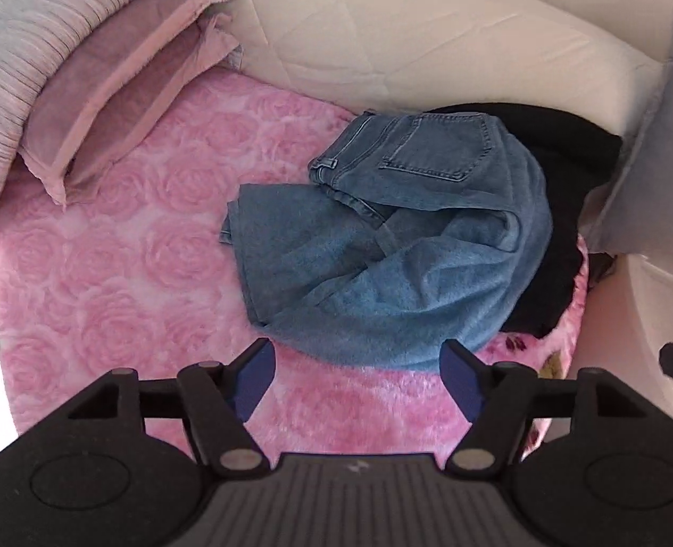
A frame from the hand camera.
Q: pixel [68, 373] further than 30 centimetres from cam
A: Yes.
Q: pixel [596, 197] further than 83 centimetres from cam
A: No.
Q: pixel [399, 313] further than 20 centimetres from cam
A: Yes.
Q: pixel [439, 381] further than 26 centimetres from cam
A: Yes.
